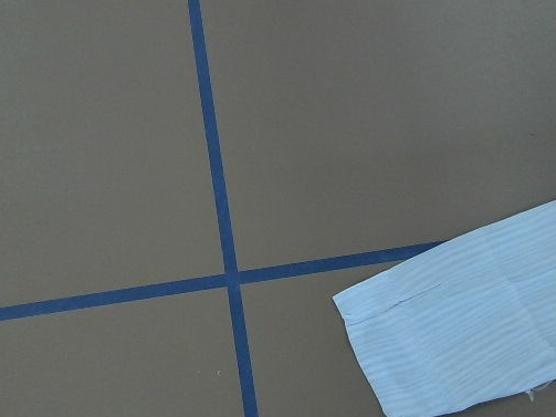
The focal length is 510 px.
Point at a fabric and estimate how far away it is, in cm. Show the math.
Position in the image: (504, 310)
Edges: (472, 231), (527, 389)
Apparent span = √((527 - 472)² + (389 - 231)²) = 167 px
Physical span ≈ 12.3 cm
Depth = focal length · physical span / apparent span = 510 · 12.3 / 167 = 37.6 cm
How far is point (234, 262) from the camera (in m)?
0.395
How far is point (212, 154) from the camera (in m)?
0.411
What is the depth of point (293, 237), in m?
0.399
